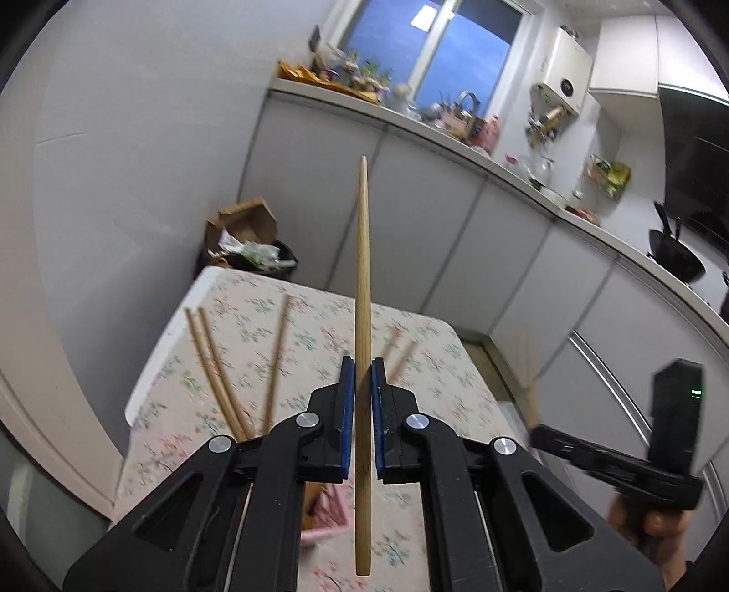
Prompt: Is it pixel [300, 64] or pixel [544, 178] that's farther from the camera?
Response: pixel [544, 178]

Prompt: Depth estimate for pixel [593, 225], please.
Response: 75.3cm

Prompt: From where this photo was taken, how far away is pixel [546, 262]?
Response: 100.7cm

